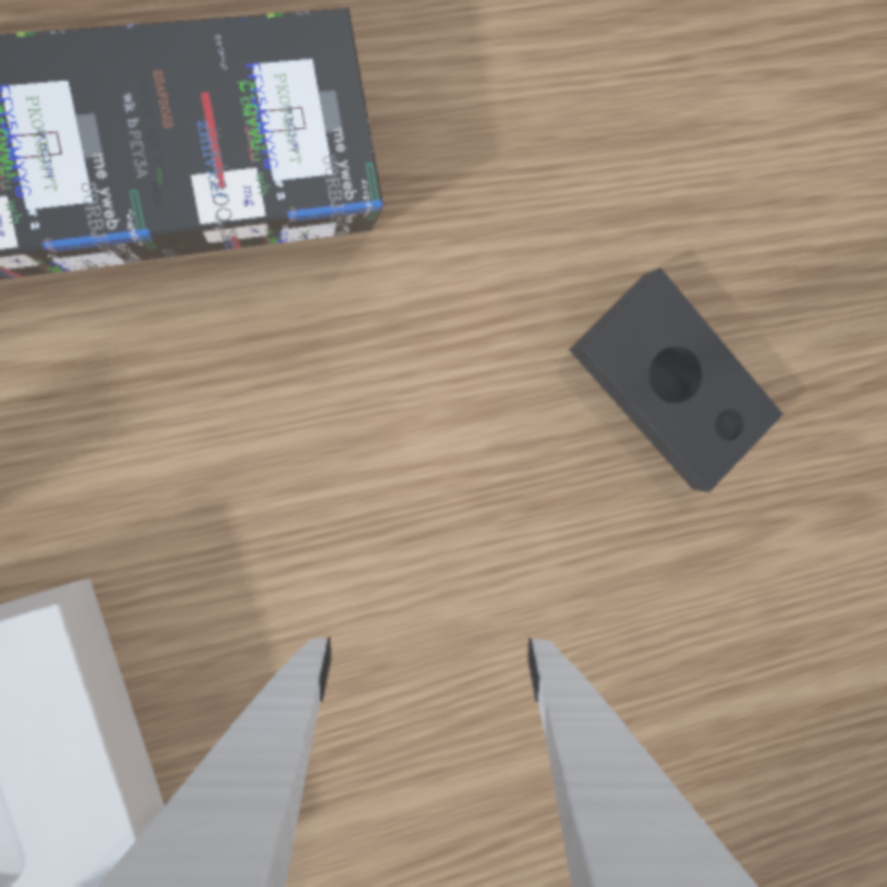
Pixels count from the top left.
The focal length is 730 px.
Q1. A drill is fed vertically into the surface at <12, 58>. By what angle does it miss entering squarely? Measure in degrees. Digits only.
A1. 0

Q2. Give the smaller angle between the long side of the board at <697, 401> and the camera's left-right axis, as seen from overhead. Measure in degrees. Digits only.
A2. 46

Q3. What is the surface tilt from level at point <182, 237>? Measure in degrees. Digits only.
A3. 88

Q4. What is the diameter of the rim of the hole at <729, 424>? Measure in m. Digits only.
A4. 0.01

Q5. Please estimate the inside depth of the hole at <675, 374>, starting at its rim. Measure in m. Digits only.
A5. 0.01

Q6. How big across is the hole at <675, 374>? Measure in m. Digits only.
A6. 0.02

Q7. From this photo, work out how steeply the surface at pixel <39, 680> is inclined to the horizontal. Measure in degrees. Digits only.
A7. 0

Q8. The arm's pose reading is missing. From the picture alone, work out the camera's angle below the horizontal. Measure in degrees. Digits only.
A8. 78

